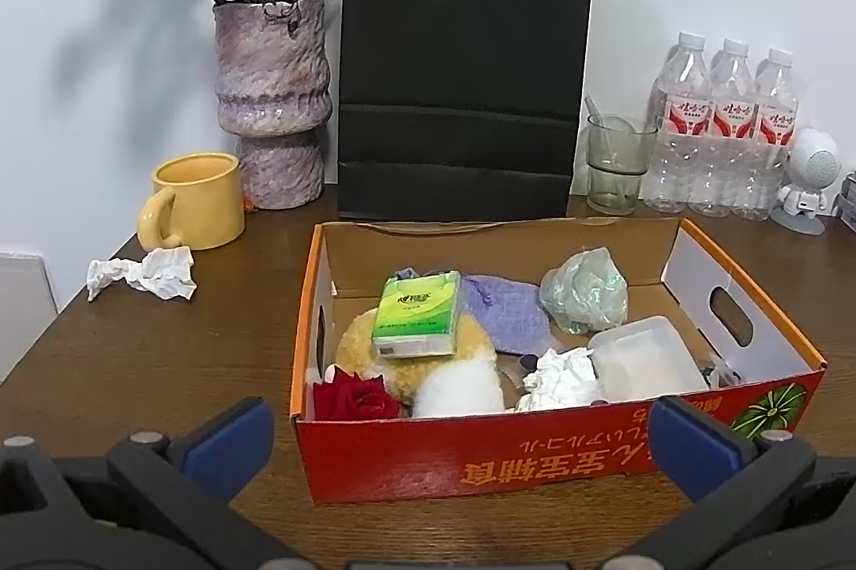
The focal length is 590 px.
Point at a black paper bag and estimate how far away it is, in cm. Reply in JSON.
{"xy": [463, 31], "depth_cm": 57.3}
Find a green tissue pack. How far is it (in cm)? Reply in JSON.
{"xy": [414, 324], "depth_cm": 35.0}
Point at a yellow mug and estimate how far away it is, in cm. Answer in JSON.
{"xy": [195, 207], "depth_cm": 55.0}
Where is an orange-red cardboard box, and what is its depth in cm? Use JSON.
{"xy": [673, 267], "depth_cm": 53.7}
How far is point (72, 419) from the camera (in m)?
0.35
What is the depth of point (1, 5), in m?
0.63
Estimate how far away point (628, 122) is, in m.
0.72
